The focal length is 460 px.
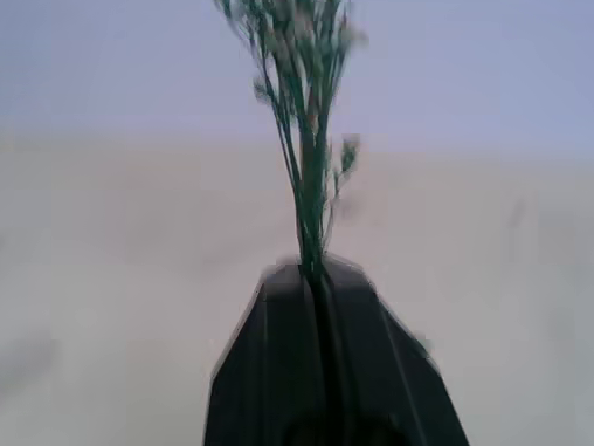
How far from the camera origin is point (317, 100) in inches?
3.74

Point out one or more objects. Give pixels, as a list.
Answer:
- green stems (305, 199)

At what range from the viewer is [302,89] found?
9.3cm

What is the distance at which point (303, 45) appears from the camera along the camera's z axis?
0.092 metres

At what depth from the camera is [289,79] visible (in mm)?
92

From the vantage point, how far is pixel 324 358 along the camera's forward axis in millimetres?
68

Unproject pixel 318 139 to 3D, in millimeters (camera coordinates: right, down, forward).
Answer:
(4, -16, 92)

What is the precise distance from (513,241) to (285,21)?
1.219ft

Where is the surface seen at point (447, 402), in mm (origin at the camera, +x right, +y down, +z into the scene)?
(21, 25, 64)

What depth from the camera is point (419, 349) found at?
7.0 centimetres

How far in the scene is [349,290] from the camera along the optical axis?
7.6 cm

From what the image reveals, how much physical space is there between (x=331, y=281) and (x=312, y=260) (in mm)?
10

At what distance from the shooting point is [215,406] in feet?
0.204
